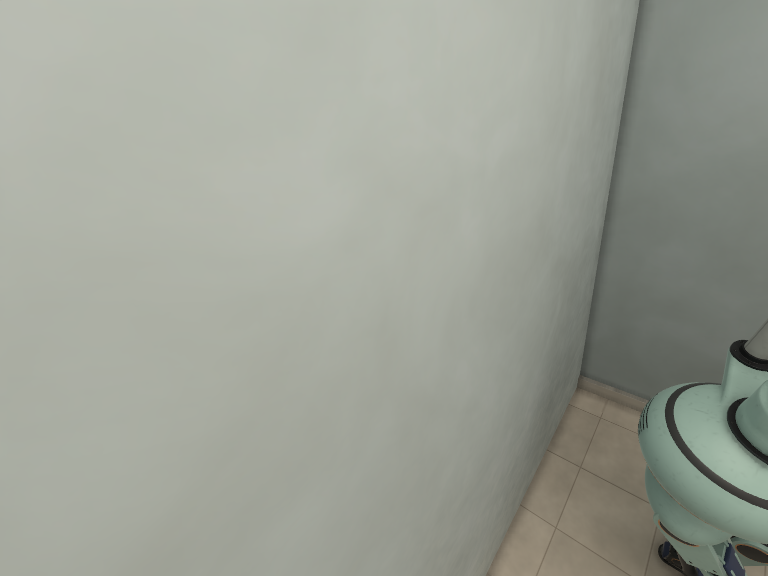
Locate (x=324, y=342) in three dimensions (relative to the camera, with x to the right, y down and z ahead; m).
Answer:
(-0.067, 0.061, 0.395)

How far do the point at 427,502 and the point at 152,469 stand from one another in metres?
0.615

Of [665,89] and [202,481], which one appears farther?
[665,89]

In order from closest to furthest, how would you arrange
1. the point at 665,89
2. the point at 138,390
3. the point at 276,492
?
the point at 138,390 < the point at 276,492 < the point at 665,89

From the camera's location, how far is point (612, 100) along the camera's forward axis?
1.022m

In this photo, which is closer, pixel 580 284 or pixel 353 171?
pixel 353 171

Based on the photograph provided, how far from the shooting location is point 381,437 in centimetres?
53.8

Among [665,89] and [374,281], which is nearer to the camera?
[374,281]

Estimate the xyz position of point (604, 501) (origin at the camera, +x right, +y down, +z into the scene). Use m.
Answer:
(0.932, 0.902, 1.487)

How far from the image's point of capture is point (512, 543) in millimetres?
1442

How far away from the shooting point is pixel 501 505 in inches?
50.18

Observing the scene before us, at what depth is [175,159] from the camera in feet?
0.797

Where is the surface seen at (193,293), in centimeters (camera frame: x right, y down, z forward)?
(-14.9, 0.4, 27.5)

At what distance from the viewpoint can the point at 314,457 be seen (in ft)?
1.418

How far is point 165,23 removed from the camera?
0.220 m

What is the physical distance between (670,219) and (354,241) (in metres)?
1.332

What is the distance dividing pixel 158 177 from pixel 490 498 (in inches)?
49.85

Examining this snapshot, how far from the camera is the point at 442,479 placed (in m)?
0.772

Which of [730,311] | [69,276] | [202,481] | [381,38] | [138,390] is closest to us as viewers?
[69,276]

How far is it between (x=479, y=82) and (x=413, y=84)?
0.151 metres

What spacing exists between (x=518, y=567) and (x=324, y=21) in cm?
180.0

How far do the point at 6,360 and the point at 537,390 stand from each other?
1.325 meters

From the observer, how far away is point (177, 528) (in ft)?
1.037
